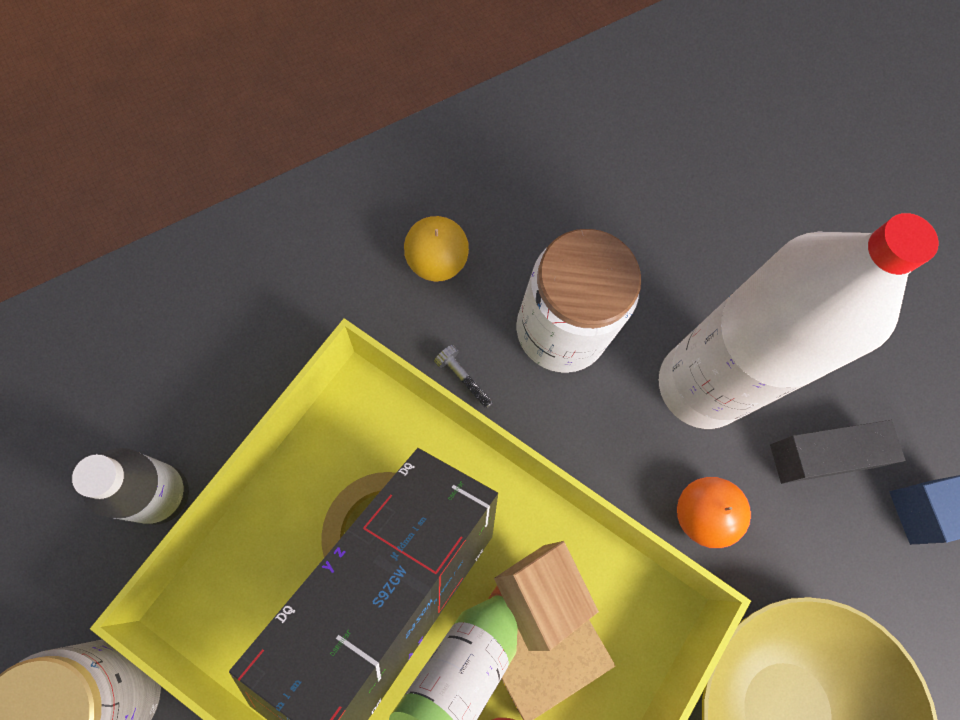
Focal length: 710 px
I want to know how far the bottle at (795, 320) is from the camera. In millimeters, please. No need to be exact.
445

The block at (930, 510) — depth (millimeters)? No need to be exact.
614

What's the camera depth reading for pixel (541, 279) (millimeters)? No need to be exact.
559

